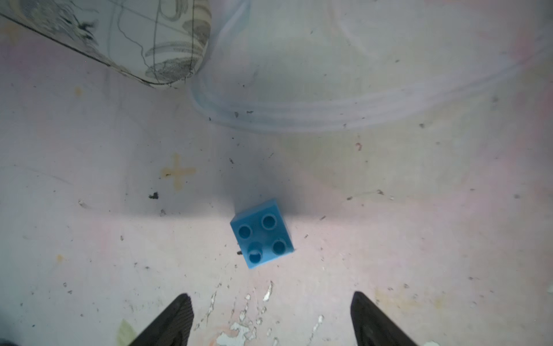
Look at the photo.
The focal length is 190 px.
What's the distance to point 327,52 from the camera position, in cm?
About 12.7 centimeters.

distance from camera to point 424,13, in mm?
About 123 millimeters.

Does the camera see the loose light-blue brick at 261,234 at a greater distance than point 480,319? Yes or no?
No.

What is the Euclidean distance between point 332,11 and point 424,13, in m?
About 0.058 meters.

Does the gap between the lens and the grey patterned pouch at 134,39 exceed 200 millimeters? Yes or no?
No.

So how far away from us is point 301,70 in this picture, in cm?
About 12.9 centimeters.

